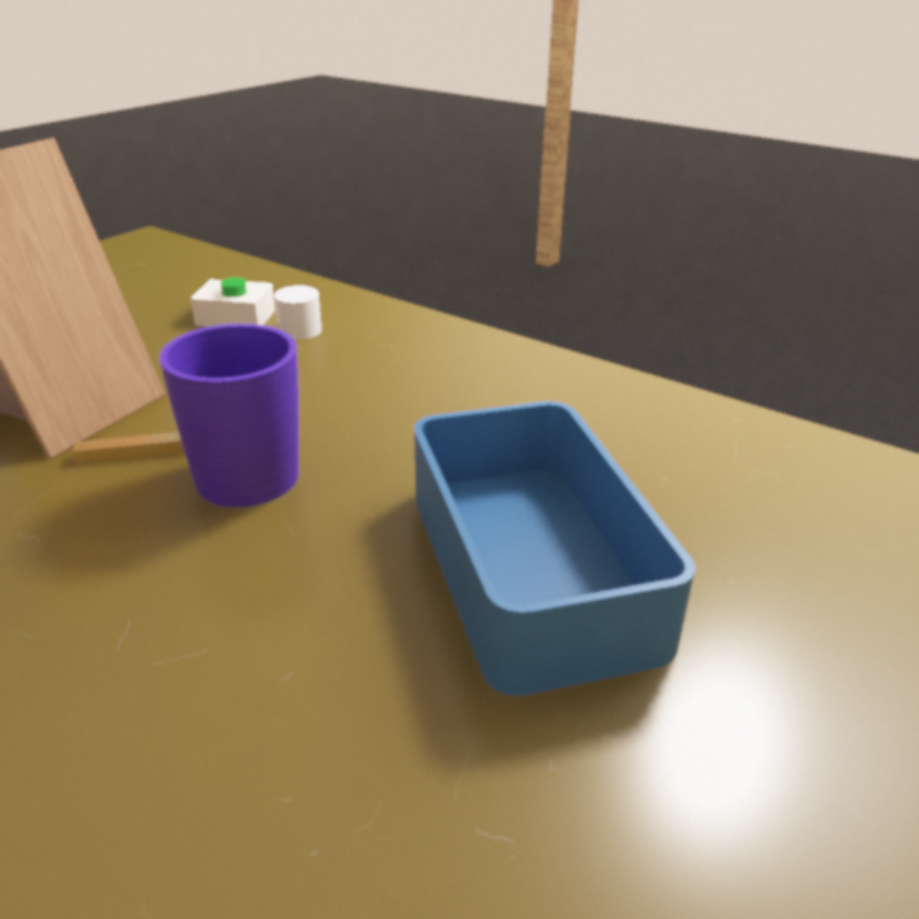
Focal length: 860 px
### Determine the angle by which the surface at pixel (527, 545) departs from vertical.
90°

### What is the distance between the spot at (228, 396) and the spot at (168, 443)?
13.7 cm

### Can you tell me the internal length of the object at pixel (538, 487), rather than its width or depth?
20.2 cm

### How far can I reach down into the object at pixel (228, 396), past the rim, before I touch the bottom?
10.4 cm

